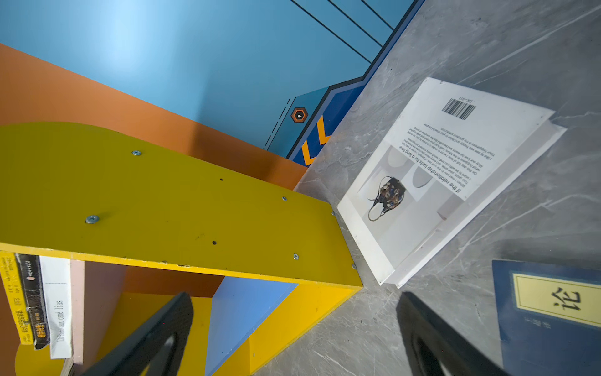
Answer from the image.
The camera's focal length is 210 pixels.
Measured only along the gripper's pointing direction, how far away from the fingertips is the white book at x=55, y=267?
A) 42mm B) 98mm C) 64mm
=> B) 98mm
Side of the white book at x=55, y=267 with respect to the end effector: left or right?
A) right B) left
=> B) left
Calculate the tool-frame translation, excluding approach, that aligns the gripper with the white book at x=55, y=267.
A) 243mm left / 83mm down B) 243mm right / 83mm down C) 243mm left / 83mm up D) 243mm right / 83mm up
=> A) 243mm left / 83mm down
